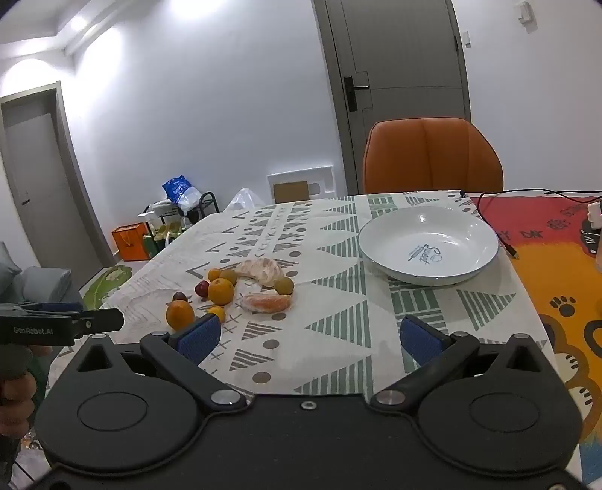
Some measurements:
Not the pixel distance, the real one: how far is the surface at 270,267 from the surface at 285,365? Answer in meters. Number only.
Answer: 0.18
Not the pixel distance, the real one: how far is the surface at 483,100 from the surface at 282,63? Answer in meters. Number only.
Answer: 1.26
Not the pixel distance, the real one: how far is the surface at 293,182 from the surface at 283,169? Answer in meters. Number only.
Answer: 0.12
